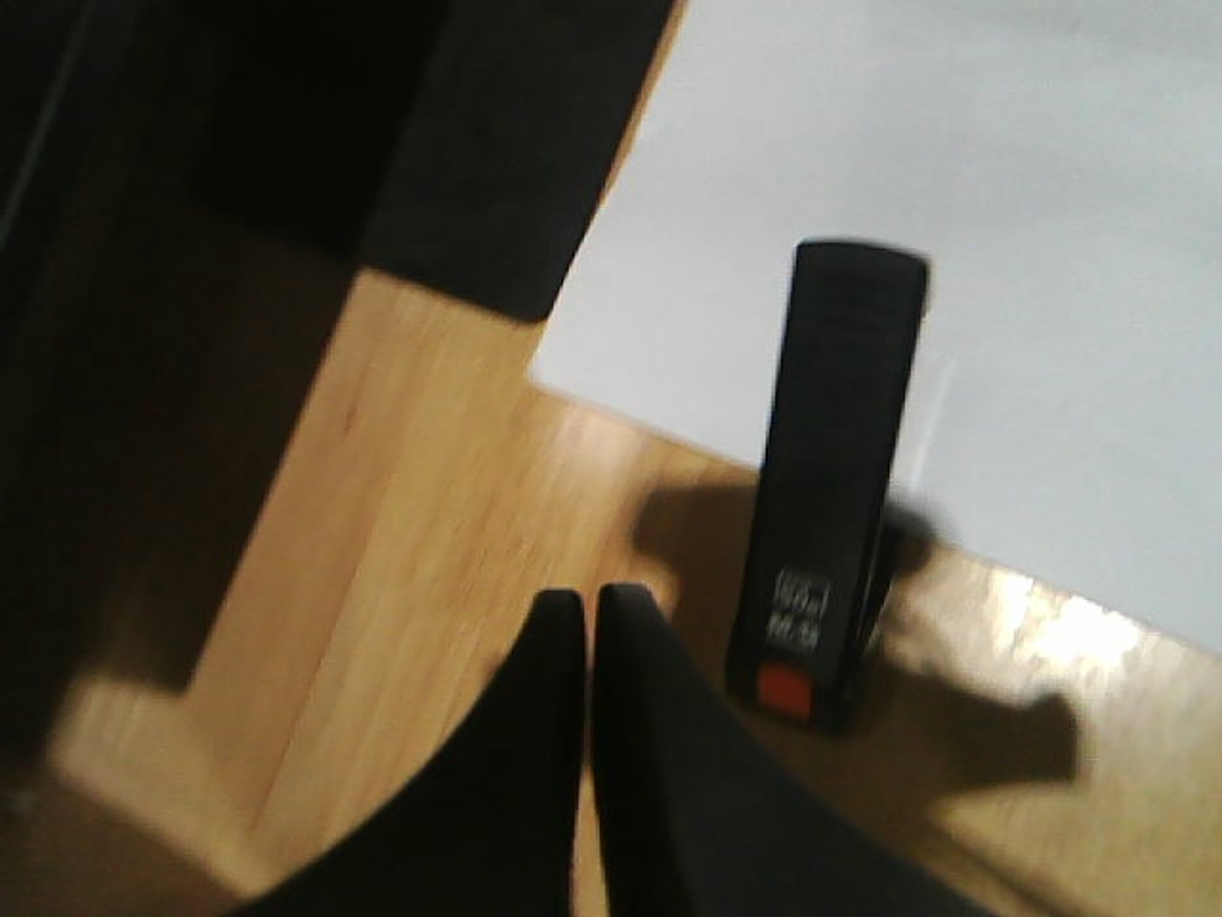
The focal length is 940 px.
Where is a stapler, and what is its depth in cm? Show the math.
Position in the image: (831, 497)
Opposite edges: (791, 719), (870, 244)
Span in the image = sqrt((870 - 791)^2 + (719 - 244)^2) = 482 px
Physical span ≈ 12.7 cm
Distance from the camera = focal length * physical span / span in the image = 940 * 12.7 / 482 = 24.8 cm
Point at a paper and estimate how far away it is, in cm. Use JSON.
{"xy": [955, 230], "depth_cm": 30.3}
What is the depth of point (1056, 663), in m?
0.27
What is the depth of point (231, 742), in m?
0.38
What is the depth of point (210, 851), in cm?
37.3
